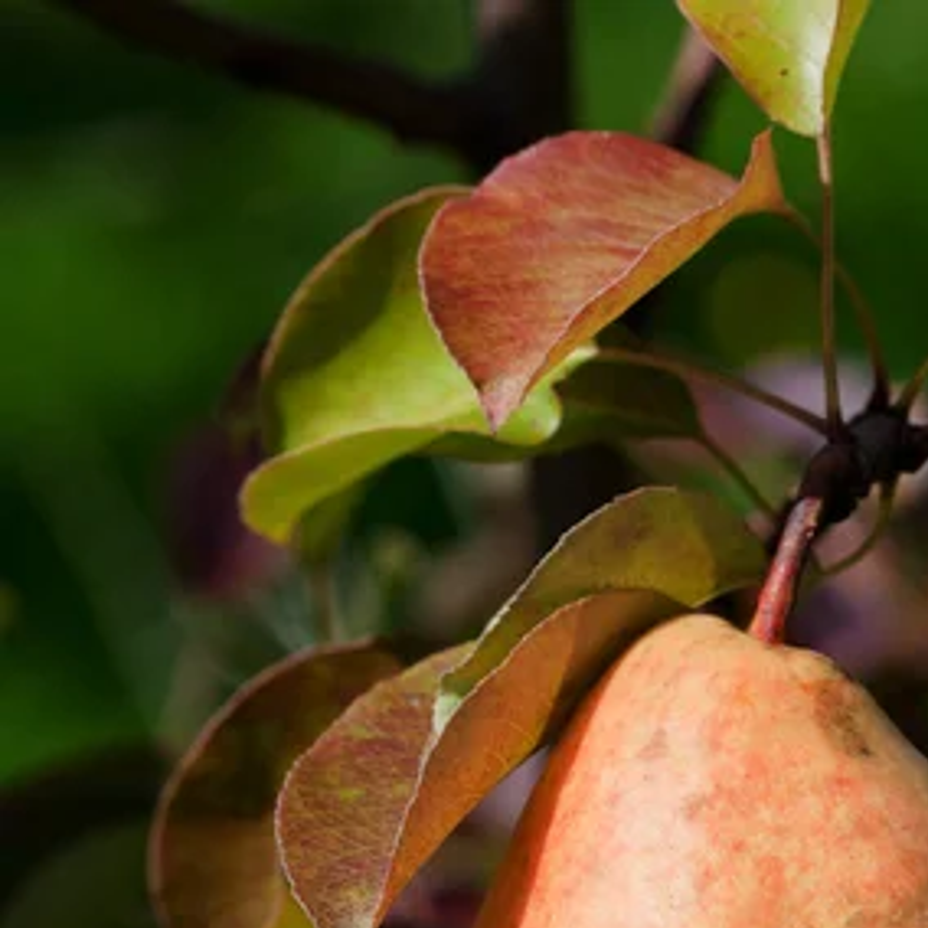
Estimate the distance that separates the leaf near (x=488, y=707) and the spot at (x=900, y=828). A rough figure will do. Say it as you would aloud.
Five centimetres

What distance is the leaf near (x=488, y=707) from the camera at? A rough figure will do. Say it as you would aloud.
Fifty centimetres

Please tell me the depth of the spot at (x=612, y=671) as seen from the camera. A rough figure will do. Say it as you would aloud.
Fifty-two centimetres

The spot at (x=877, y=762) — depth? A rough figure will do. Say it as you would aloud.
Fifty-one centimetres

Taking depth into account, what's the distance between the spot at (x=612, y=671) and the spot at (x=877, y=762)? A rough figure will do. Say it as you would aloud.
Four centimetres

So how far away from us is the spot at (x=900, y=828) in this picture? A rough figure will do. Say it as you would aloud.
Fifty centimetres

